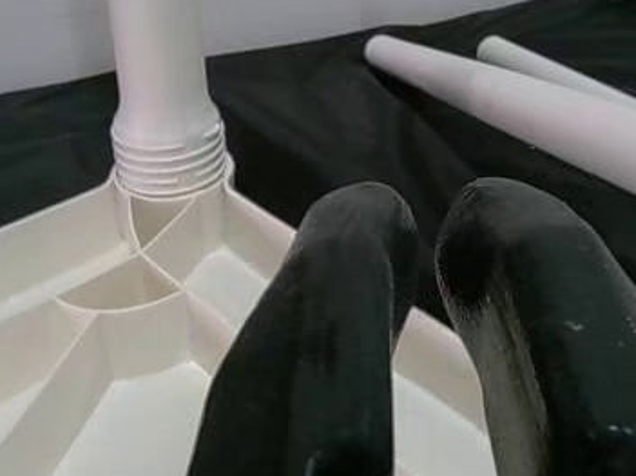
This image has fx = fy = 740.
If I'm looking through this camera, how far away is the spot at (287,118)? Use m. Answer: approx. 0.479m
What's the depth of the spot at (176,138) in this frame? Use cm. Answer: approx. 33.8cm
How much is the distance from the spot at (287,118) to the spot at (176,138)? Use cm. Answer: approx. 15.2cm
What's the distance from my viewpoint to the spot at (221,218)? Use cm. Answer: approx. 36.0cm
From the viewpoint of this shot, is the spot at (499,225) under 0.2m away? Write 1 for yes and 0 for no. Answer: 1
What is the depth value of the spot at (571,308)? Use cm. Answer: approx. 6.4cm
